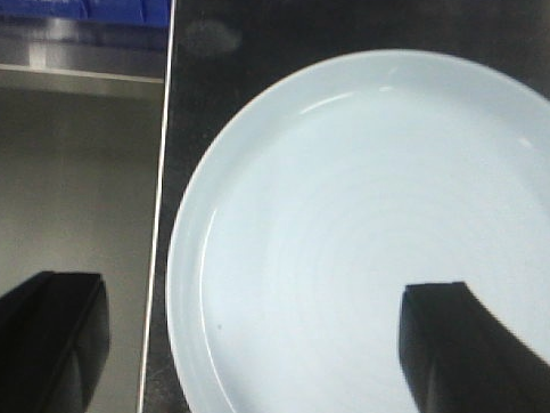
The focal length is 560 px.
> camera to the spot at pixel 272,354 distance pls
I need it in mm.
Around 209 mm.
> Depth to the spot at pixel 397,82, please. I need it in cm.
Around 23.2 cm.
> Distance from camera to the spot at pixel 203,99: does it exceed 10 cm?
Yes.
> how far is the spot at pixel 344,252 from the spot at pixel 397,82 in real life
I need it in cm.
Around 7.4 cm.
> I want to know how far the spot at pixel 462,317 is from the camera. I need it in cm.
Around 10.0 cm.
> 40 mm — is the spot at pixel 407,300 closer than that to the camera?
No.
